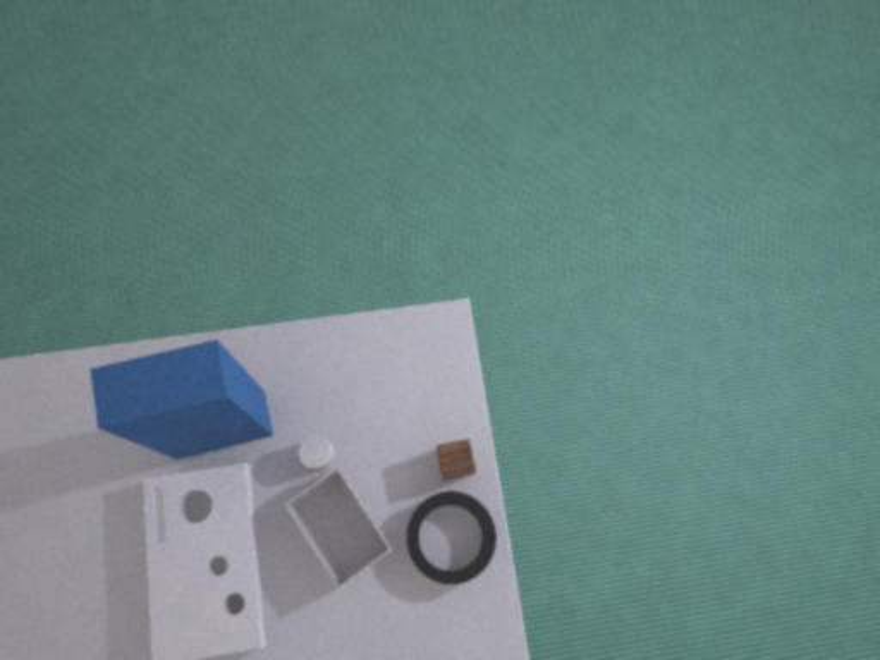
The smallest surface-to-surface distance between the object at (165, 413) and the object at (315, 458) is 4 centimeters.
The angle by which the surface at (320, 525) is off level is 0°.
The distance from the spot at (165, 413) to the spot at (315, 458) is 23 centimeters.
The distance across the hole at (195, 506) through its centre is 4 centimeters.
